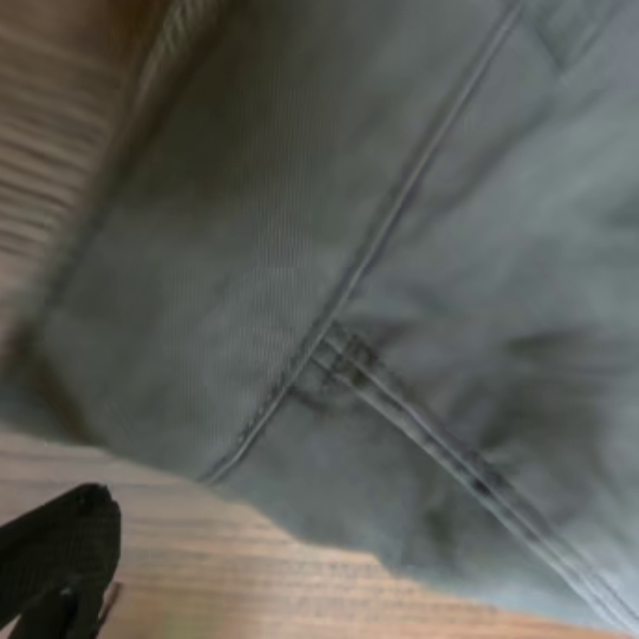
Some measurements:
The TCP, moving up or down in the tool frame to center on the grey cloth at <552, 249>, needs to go 2.9 centimeters up.
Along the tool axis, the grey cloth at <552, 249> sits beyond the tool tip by 4.3 centimeters.
